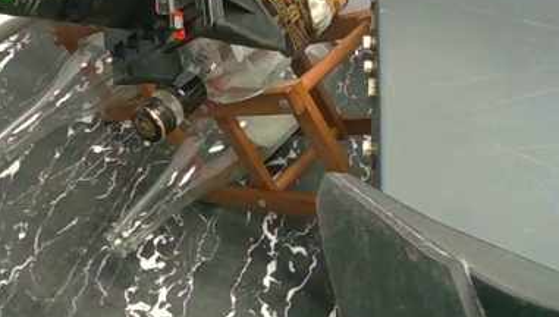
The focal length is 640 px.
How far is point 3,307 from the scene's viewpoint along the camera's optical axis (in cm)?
58.8

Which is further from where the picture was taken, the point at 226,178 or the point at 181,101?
the point at 226,178

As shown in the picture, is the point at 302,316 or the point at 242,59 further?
the point at 302,316

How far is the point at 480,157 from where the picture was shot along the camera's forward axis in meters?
0.375

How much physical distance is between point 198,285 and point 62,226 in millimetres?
155

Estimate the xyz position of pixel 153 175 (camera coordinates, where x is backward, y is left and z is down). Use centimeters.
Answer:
(-69.7, 14.0, 1.9)

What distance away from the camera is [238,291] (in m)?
0.637

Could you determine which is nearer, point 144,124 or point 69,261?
point 144,124

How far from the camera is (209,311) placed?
620mm

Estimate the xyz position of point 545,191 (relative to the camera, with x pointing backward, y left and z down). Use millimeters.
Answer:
(-364, -134, 16)

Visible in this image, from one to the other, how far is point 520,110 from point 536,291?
1.081 ft

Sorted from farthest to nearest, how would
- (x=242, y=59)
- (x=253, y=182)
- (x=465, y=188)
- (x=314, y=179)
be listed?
(x=314, y=179), (x=253, y=182), (x=242, y=59), (x=465, y=188)

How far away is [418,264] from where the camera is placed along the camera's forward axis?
0.102 m

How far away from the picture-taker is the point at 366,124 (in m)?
0.631

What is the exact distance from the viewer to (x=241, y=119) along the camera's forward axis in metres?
0.607

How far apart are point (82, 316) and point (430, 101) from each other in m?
0.386

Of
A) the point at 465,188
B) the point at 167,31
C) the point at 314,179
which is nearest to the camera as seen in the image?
the point at 465,188

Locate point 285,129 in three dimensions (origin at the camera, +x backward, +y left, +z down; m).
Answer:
(-0.645, -0.003, -0.029)

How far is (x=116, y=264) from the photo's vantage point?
631mm

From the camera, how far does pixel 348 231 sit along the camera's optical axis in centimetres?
13.5

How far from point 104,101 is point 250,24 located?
276 mm

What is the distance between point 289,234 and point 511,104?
32.6 centimetres
